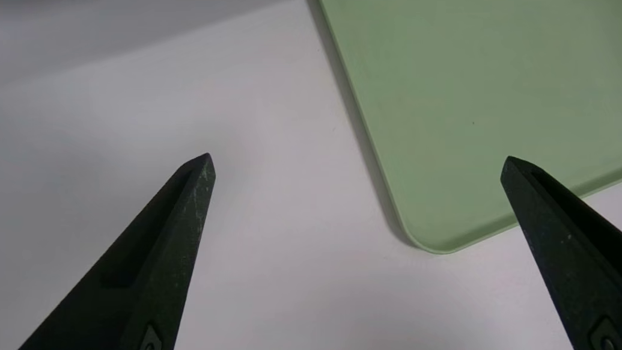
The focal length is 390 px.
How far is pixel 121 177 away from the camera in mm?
281

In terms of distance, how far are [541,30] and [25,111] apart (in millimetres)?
402

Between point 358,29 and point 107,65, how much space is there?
0.188 metres

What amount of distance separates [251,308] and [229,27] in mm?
209

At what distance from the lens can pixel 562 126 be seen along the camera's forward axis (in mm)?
312

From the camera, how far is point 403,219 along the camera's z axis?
0.945 feet

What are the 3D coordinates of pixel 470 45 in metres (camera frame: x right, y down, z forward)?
(0.129, -0.105, 0.309)

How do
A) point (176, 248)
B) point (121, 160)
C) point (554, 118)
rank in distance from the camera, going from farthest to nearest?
point (554, 118)
point (121, 160)
point (176, 248)

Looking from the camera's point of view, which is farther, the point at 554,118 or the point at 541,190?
the point at 554,118

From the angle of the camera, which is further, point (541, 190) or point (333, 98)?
point (333, 98)

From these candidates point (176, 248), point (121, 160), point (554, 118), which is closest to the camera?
point (176, 248)

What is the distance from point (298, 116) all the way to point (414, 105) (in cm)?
9.1

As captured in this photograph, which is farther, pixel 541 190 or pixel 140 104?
pixel 140 104

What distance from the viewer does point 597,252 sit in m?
0.078

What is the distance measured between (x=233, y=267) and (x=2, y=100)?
0.648 feet

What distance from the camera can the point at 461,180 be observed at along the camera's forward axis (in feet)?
0.988

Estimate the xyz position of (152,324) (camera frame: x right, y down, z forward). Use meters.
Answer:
(-0.031, 0.029, 0.076)

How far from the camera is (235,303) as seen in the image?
282mm

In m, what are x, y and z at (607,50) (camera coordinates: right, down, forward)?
(0.255, -0.107, 0.320)

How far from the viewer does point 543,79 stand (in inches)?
12.32

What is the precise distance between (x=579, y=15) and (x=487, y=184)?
0.170 m

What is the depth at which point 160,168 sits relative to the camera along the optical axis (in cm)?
28.4

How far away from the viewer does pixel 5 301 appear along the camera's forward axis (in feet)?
0.880
